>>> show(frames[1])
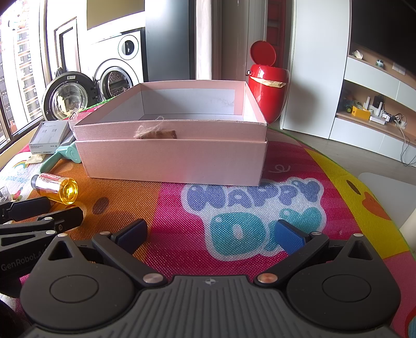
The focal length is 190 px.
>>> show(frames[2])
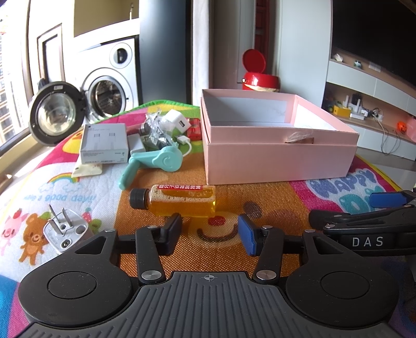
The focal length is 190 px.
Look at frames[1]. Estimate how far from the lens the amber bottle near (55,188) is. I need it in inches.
5.8
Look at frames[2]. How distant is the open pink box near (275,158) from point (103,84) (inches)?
59.8
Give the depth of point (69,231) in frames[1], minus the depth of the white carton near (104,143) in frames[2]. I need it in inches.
-3.7
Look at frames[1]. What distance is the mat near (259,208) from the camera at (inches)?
6.7
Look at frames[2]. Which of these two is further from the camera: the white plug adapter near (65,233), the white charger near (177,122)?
white charger
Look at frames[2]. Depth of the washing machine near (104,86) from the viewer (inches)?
48.8
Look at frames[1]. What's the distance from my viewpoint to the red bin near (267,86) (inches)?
38.7
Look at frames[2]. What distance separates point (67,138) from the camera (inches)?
12.9
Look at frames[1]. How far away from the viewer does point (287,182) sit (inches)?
7.6
